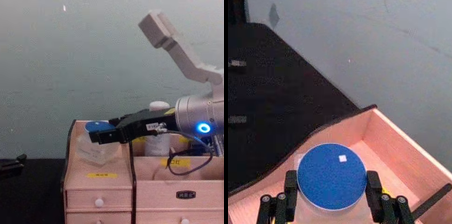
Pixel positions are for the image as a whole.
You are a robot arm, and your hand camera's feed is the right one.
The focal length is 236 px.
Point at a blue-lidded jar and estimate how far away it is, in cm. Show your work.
Position in the image: (332, 167)
Opposite edges: (307, 152), (356, 201)
Apparent size = √((356 − 307)² + (201 − 152)²) = 69 px
Real size ≈ 4.4 cm
Depth = focal length × real size / apparent size = 236 × 4.4 / 69 = 15.0 cm
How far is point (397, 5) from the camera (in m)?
0.338
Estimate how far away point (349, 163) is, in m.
0.158
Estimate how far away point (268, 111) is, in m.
0.443
